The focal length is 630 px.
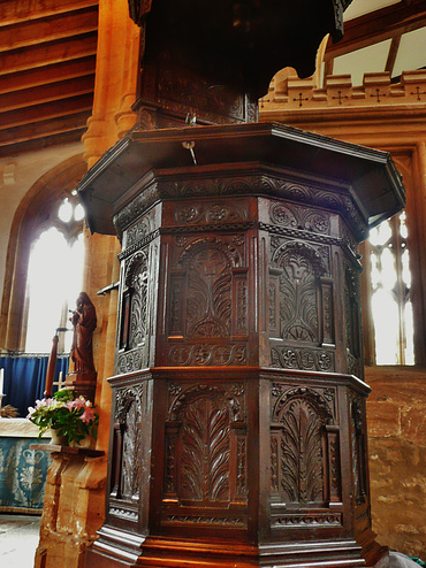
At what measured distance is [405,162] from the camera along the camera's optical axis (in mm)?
4449

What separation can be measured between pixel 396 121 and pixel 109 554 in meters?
3.46

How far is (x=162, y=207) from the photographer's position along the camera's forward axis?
95.0 inches

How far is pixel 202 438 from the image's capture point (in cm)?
219

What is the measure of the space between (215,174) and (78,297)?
1.61m

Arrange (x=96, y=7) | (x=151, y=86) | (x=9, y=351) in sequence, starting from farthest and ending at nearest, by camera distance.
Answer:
(x=9, y=351) > (x=96, y=7) > (x=151, y=86)

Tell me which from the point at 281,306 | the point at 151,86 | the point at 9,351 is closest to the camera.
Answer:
the point at 281,306

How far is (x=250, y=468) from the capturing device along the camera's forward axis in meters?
2.09

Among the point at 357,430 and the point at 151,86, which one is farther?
the point at 151,86

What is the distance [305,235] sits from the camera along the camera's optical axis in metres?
2.37

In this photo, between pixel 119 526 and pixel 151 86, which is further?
pixel 151 86

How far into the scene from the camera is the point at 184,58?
3251 millimetres

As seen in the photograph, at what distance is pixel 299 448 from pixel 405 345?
8.08ft

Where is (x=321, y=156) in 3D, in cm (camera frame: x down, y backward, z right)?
(-48, -233, 41)

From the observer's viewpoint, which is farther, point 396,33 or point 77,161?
point 77,161

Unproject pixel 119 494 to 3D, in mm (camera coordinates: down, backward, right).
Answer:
(792, -2400, -353)

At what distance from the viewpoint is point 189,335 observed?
7.42ft

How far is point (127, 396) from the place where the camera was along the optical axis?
246 centimetres

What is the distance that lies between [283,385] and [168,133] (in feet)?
3.23

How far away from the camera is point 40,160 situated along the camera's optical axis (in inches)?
436

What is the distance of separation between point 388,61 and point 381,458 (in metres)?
7.51

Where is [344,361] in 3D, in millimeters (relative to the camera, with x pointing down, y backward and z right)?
(287, -2338, 489)

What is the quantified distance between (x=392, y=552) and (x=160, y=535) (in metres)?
1.62
